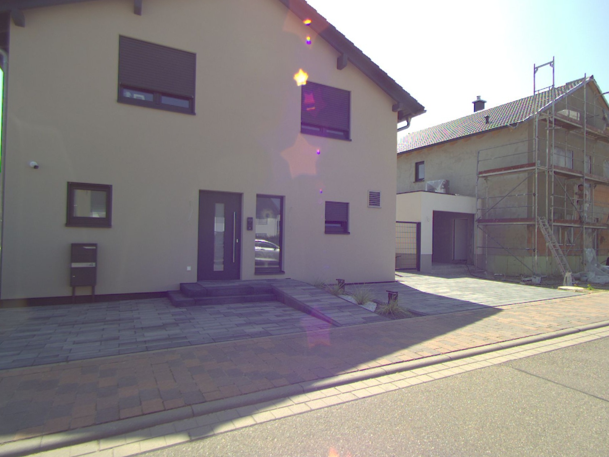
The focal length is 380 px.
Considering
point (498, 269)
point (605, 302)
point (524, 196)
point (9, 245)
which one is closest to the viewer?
point (9, 245)

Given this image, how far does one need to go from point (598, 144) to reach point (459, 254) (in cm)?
888

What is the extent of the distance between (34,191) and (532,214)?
49.4ft

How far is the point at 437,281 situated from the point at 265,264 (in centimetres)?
497

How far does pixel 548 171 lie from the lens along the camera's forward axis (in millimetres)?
13976

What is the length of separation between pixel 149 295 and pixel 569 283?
1149cm

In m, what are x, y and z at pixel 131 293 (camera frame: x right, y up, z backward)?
(-3.71, -1.35, -8.32)

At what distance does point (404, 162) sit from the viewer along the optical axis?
21065 mm

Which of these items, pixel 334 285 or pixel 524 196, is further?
pixel 524 196

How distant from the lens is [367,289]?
9323 millimetres

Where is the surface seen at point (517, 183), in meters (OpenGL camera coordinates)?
(8.89, 1.79, -15.22)

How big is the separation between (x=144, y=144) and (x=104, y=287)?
3.06 meters

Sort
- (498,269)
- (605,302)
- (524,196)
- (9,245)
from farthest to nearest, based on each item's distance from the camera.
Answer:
(524,196)
(498,269)
(605,302)
(9,245)

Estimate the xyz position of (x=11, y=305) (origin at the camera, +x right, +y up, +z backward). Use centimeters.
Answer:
(-539, -137, -722)

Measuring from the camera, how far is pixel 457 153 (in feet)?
58.7

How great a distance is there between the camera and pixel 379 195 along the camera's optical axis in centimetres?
1133

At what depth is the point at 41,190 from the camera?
767 centimetres

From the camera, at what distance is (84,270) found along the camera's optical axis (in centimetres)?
773

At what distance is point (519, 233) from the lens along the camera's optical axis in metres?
15.1

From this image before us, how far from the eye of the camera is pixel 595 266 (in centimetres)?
1549

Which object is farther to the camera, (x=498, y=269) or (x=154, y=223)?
(x=498, y=269)

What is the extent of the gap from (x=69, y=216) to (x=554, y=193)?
18.0 metres
